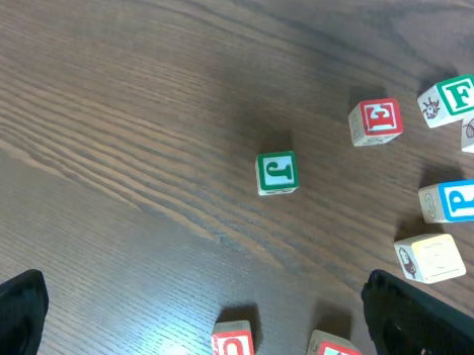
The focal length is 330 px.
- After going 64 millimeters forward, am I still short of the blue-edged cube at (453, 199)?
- Yes
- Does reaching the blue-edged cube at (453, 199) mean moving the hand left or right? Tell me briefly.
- My answer: right.
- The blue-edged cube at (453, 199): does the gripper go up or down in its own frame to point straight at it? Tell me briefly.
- Go down.
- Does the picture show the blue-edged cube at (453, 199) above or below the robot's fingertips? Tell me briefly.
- The blue-edged cube at (453, 199) appears above the robot's fingertips in the picture.
